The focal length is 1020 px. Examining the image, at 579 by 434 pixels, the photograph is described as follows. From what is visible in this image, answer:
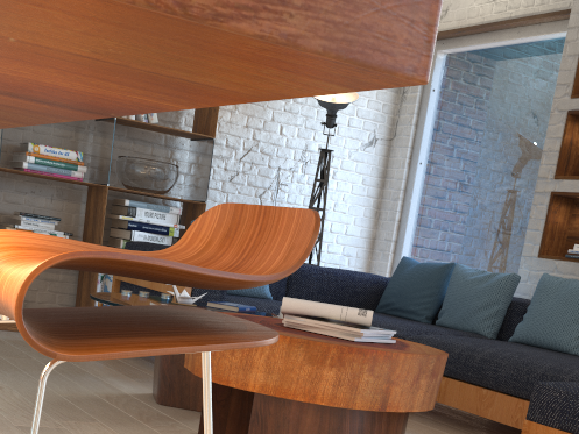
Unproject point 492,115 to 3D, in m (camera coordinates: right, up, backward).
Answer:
(1.32, 0.63, -7.03)

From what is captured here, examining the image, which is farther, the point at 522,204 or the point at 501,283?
the point at 522,204

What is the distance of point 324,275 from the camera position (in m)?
6.42

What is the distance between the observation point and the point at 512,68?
6.95 meters

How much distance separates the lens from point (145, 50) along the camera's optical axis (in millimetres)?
849

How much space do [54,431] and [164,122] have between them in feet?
12.5

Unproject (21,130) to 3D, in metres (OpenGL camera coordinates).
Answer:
(-1.63, 0.50, -6.50)

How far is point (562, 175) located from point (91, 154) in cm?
286

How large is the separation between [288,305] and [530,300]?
253 cm

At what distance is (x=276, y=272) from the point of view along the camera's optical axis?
1.22 meters

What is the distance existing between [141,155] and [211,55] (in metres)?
6.13

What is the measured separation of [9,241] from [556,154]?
5.06 metres

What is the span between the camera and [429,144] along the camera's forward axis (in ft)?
24.8

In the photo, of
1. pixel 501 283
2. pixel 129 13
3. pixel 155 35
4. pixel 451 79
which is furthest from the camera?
pixel 451 79

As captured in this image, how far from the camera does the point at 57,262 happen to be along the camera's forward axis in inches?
42.0

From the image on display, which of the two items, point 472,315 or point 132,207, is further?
point 132,207

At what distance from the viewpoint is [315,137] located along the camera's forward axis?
7.51 meters

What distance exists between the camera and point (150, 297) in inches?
186

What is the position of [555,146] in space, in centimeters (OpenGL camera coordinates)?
(150, 38, -608)

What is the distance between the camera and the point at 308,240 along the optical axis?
1253 mm

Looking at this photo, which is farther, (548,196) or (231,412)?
(548,196)

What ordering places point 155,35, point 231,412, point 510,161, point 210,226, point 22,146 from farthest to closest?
point 510,161
point 22,146
point 231,412
point 210,226
point 155,35

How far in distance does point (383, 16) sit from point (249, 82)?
176 mm
